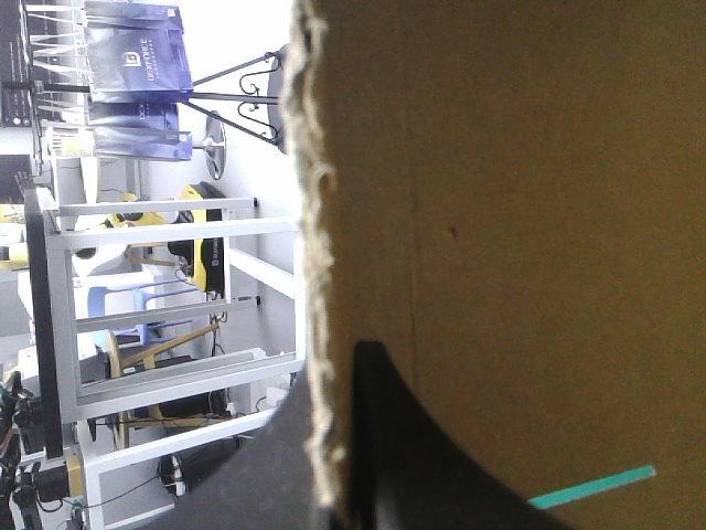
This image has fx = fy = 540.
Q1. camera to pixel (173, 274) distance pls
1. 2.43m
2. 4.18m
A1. 2

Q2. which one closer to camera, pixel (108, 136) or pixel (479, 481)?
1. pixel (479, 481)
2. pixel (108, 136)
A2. 1

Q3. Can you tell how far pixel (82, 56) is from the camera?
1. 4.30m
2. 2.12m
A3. 2

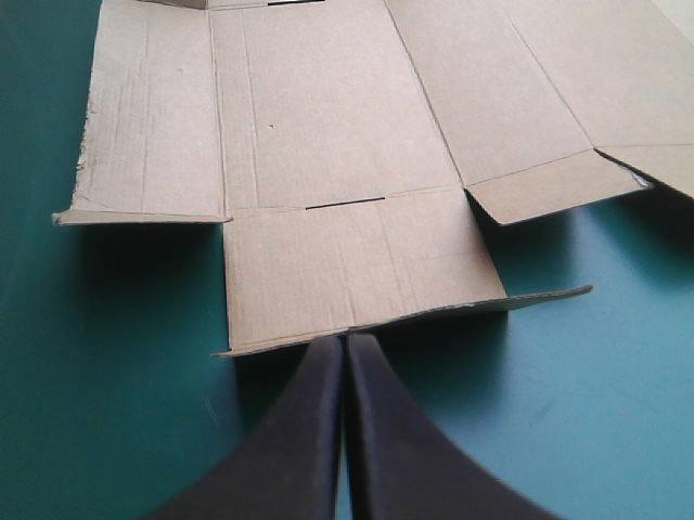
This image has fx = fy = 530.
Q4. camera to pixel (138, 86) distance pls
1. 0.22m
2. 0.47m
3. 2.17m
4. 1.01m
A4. 2

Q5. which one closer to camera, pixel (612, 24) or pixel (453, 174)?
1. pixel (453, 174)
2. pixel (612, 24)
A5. 1

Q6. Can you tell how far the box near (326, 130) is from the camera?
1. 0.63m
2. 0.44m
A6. 2

